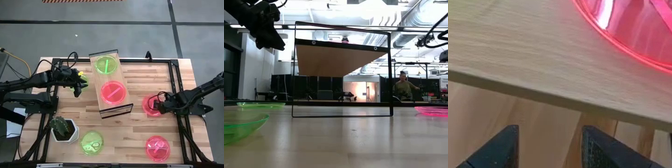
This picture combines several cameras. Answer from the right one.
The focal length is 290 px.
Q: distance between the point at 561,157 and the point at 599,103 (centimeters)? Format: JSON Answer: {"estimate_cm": 15.1}
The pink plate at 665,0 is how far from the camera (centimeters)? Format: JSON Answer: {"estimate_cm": 23.9}
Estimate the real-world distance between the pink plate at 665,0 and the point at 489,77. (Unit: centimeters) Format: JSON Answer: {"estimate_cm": 15.7}
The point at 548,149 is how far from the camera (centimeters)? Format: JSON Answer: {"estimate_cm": 30.6}
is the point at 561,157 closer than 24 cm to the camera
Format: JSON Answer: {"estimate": false}
